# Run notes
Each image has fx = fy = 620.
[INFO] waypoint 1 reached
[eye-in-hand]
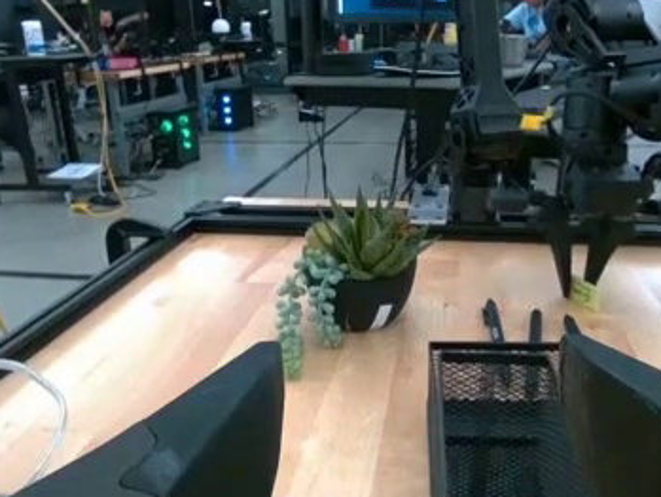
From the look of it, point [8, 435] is 0.4 meters from the camera.
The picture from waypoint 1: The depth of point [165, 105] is 4.9 meters.
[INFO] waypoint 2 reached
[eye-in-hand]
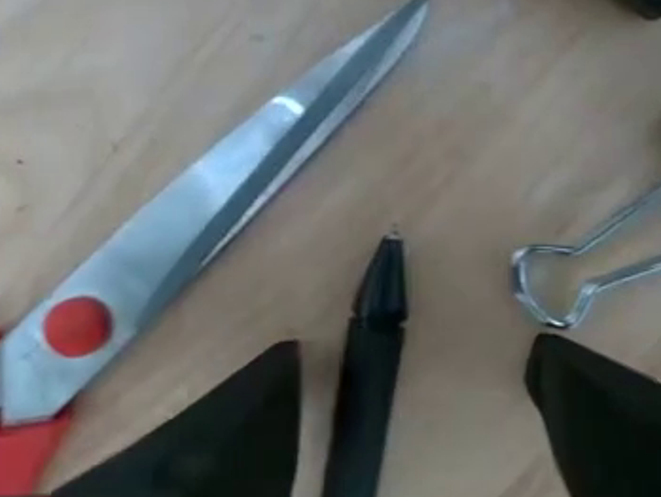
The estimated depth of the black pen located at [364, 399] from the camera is 0.1 meters.
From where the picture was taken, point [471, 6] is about 0.1 meters away.
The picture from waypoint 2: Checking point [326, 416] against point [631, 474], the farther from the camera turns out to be point [326, 416].
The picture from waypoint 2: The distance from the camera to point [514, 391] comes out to 0.1 meters.
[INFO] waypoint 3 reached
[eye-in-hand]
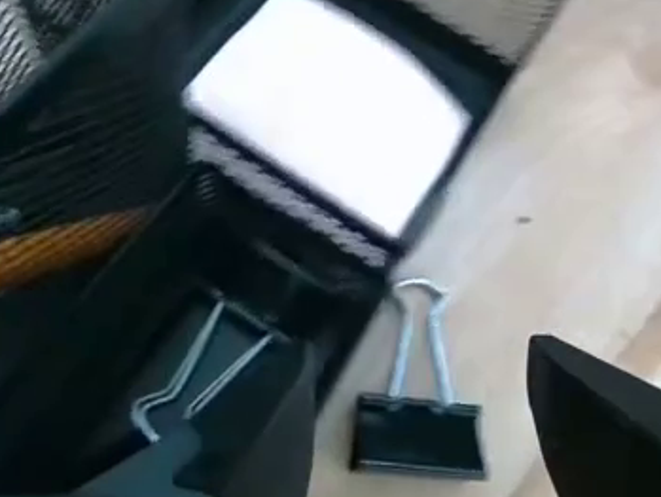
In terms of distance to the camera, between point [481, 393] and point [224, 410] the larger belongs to point [481, 393].
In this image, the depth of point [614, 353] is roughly 0.2 meters.
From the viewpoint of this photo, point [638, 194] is 0.2 meters away.
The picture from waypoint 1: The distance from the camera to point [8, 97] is 4.0 meters.
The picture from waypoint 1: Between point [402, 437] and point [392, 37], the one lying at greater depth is point [392, 37].
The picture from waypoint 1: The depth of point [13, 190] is 4.6 meters.
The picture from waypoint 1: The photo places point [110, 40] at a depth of 4.6 meters.
